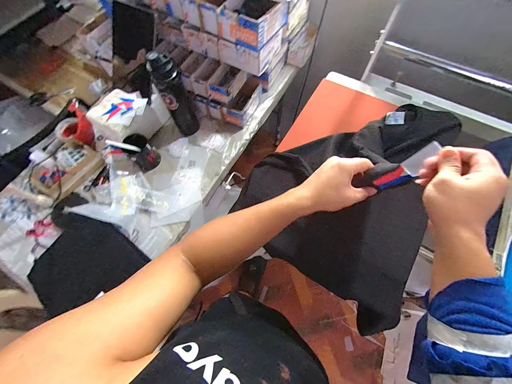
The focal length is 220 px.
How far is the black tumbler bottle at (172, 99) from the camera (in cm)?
69.4
